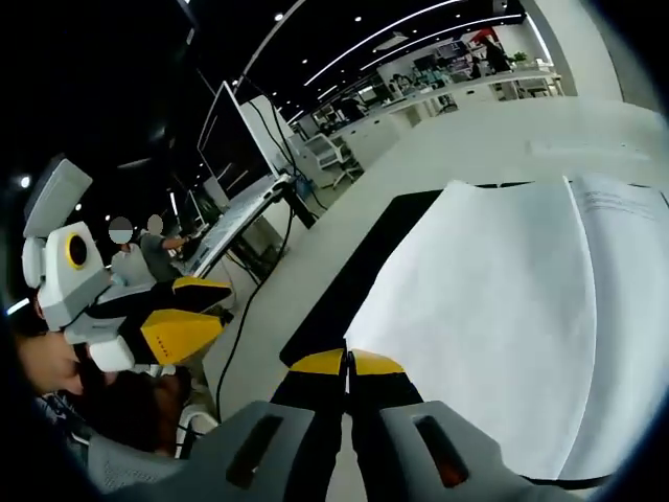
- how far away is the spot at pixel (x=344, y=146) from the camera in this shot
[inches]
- About 113.6 inches
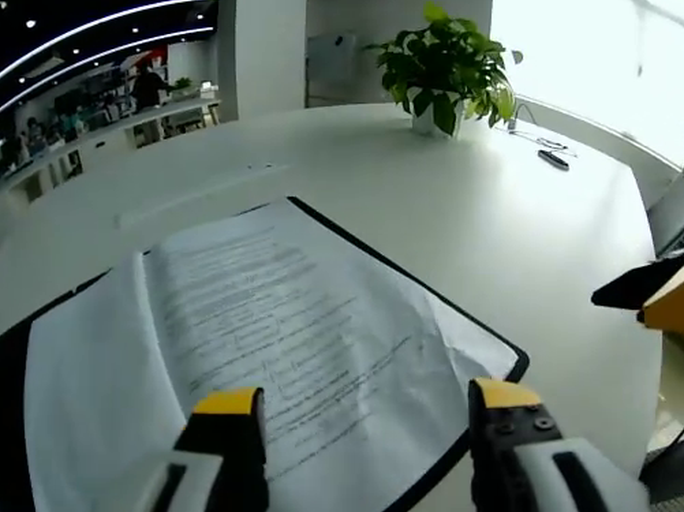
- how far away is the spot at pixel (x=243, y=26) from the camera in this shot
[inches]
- About 73.7 inches
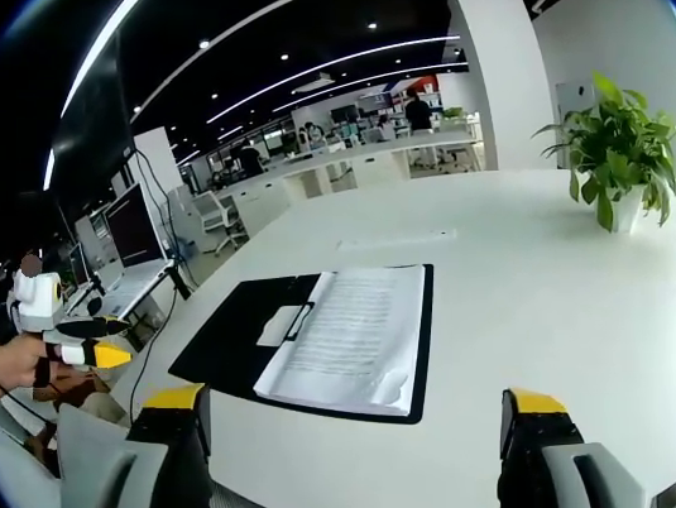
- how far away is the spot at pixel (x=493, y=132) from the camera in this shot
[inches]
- About 85.9 inches
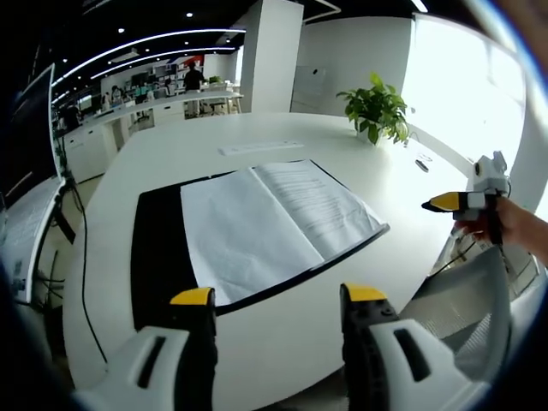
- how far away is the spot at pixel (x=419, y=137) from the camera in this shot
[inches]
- About 63.9 inches
